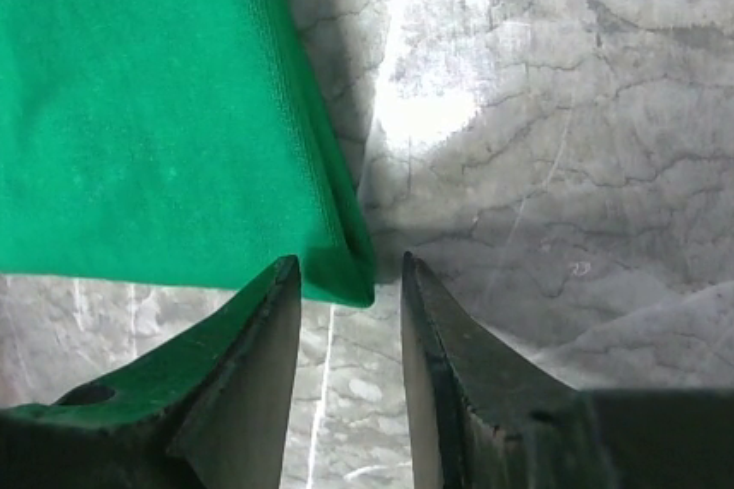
Centering the tool tip on the green cloth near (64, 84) calls for a sideways translation of 7.7 centimetres left.
The remaining forward travel before the fingers are even with the green cloth is 5.4 centimetres.
